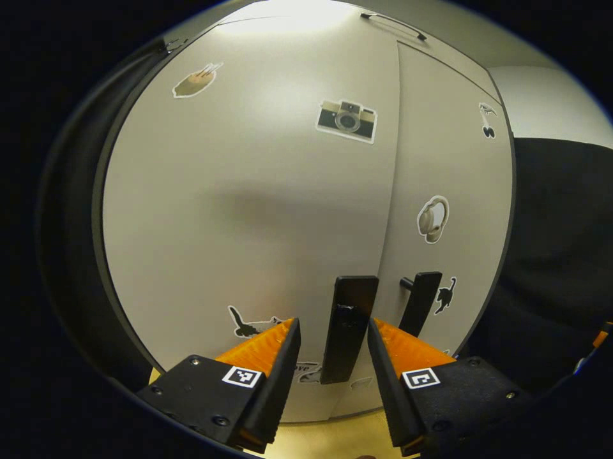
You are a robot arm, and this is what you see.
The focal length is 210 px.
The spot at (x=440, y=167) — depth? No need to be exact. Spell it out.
fifteen centimetres
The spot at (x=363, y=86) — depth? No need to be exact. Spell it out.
twelve centimetres
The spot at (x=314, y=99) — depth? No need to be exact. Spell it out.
twelve centimetres
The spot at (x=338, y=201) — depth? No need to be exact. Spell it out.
fourteen centimetres
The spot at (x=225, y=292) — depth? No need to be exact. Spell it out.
fourteen centimetres
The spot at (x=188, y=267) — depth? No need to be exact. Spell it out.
thirteen centimetres
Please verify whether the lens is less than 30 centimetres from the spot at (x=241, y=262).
yes
